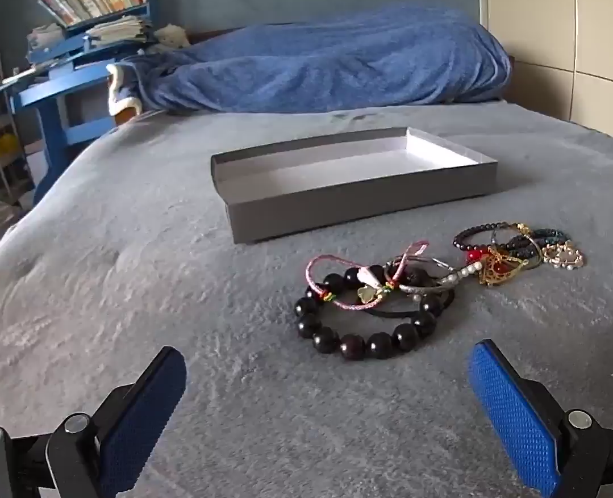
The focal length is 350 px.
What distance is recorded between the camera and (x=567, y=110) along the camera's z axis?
1.238 metres

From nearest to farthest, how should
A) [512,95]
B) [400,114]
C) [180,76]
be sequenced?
1. [400,114]
2. [180,76]
3. [512,95]

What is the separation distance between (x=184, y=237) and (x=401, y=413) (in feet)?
0.814

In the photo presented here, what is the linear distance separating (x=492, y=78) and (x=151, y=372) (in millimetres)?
1245

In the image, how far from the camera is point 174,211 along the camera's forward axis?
36.9cm

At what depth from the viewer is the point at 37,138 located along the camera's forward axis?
4.917ft

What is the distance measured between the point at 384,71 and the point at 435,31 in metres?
0.261

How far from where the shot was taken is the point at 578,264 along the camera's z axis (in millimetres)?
215

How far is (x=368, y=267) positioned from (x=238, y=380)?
110mm

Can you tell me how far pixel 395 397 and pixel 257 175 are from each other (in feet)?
1.164

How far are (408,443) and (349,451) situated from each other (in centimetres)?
2.5

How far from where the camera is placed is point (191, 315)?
21.4 centimetres

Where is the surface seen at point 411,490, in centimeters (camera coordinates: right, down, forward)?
(3.8, 9.1, 10.4)

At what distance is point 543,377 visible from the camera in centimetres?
13.9

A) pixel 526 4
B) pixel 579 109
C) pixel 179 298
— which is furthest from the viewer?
pixel 526 4

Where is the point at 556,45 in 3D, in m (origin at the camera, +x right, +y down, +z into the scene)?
(1.200, -1.004, 1.165)

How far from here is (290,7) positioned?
1553 mm

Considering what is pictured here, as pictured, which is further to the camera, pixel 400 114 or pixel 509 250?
pixel 400 114

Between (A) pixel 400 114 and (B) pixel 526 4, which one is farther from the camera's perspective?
(B) pixel 526 4

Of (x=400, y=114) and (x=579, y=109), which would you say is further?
(x=579, y=109)

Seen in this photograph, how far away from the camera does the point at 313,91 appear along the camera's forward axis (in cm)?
102.0

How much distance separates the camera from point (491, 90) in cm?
99.2

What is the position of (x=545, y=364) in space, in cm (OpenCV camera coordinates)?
(12.5, 6.1, 14.6)
